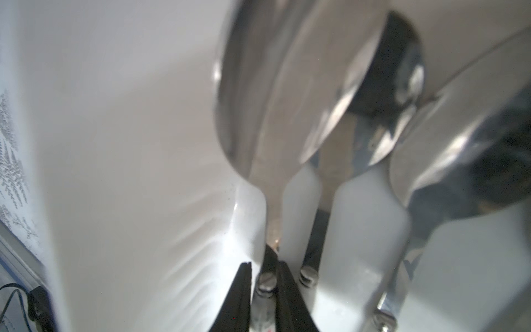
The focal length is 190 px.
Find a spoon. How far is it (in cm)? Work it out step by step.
Location: (460, 168)
Edges: (402, 135), (482, 214)
Span in pixels = sqrt((482 - 402)^2 + (214 - 135)^2) = 112 px
Physical span: about 3.5 cm
Depth = focal length * physical span / span in pixels = 190 * 3.5 / 112 = 5.9 cm
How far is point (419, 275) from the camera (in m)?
0.07
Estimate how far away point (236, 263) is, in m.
0.11
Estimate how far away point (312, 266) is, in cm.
8.7
